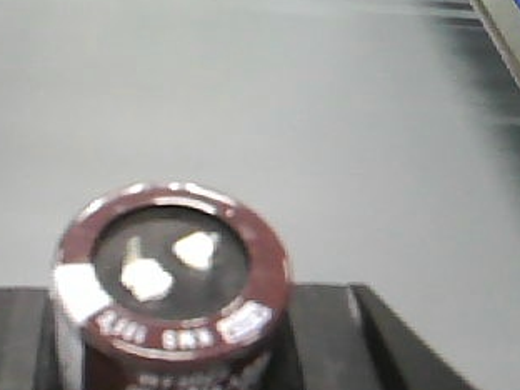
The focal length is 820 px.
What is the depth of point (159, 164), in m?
1.758
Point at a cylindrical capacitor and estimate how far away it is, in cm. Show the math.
Position in the image: (172, 274)
Endpoints: (57, 329), (261, 380)
Size in pixels = sqrt((261 - 57)**2 + (380 - 329)**2) = 210 px
Physical size ~ 2.8 cm
Distance from the camera = focal length * physical size / size in pixels = 820 * 2.8 / 210 = 10.9 cm
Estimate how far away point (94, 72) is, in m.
1.990
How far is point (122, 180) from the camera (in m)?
1.716
